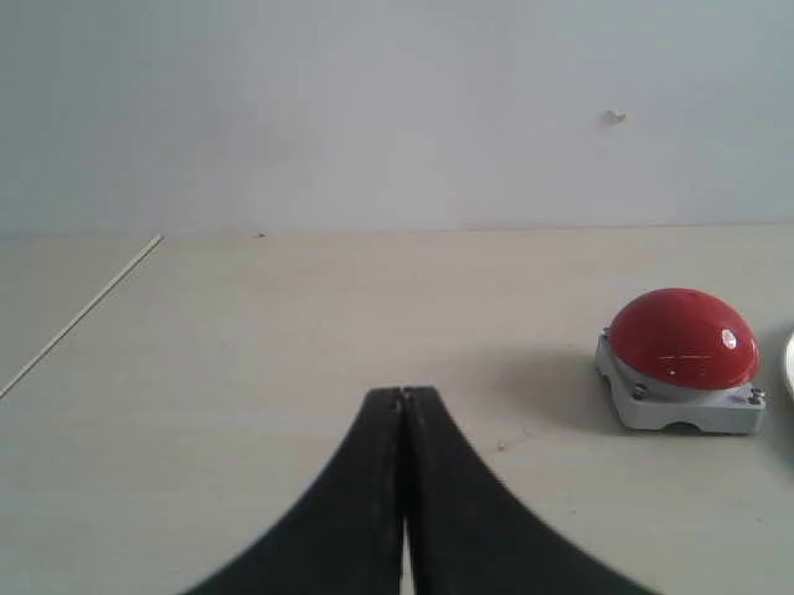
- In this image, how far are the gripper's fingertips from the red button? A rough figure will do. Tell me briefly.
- The red button is located 32 centimeters from the end effector's fingertips.
